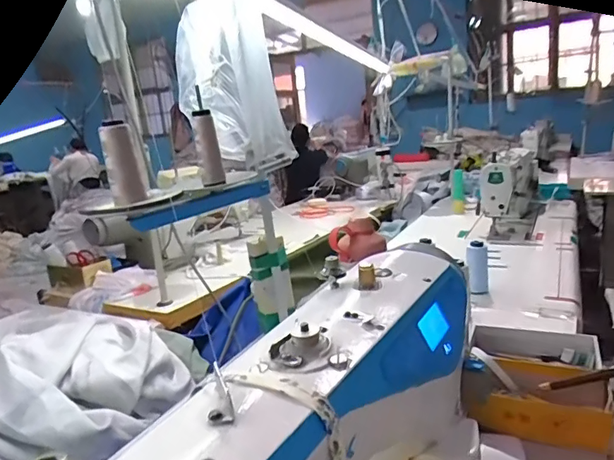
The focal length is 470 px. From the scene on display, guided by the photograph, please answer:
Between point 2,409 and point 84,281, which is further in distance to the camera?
point 84,281

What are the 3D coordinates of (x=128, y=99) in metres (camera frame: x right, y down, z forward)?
(-0.387, -0.283, 1.015)

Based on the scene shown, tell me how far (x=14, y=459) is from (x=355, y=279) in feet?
1.882

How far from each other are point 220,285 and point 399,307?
0.865 metres

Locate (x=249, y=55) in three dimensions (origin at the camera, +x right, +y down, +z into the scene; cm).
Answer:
(-8.4, -25.6, 68.9)

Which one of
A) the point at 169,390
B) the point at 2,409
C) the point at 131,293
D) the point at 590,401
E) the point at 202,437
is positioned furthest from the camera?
the point at 131,293

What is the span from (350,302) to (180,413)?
0.584ft

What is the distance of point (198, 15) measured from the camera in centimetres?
73.2

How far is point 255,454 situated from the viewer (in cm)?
23.4

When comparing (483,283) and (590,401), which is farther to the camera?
(483,283)

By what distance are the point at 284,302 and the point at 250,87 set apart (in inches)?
14.53

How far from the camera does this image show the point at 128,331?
2.846 ft

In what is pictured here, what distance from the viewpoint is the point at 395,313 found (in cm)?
38.8

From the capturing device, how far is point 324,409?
272 mm

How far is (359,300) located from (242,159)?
16.15 inches

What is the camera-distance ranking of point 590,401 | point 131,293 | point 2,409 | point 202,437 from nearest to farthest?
point 202,437 < point 590,401 < point 2,409 < point 131,293

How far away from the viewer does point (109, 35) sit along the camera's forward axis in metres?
0.980

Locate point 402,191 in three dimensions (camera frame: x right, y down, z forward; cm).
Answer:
(43.0, -17.3, 211.3)

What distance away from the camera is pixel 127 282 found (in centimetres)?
124.5

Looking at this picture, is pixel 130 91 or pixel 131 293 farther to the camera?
pixel 131 293

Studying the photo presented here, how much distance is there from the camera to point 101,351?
802 mm

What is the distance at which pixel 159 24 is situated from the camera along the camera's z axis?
114.0 cm

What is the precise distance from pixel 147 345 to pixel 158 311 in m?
0.243
